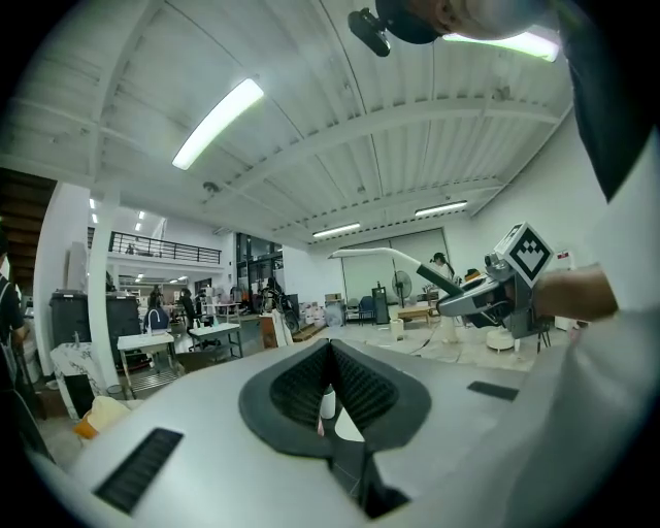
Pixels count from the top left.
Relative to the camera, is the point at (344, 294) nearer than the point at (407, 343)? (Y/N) N.
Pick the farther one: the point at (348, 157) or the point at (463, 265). The point at (463, 265) is further away.
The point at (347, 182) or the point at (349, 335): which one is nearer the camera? The point at (347, 182) is closer to the camera.
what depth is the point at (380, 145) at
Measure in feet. Somewhere near 5.5 ft.
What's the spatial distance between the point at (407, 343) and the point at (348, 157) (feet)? My estimate is 10.9 ft.
